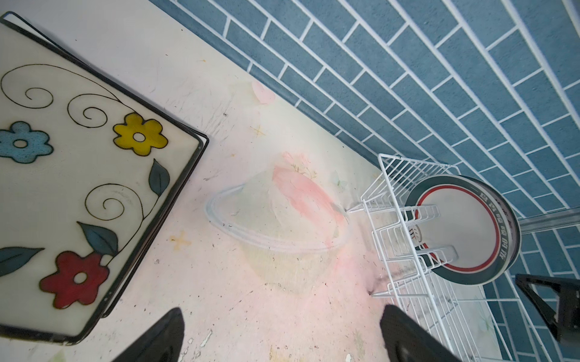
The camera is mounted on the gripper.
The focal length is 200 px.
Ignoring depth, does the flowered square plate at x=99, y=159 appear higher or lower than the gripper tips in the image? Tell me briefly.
The flowered square plate at x=99, y=159 is higher in the image.
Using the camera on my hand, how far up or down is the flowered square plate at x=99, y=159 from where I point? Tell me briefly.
Looks like 3.0 cm up.
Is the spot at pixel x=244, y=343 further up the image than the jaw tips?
No.
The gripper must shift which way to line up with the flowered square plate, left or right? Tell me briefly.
Left.
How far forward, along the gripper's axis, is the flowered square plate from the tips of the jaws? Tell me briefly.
13.9 cm ahead.
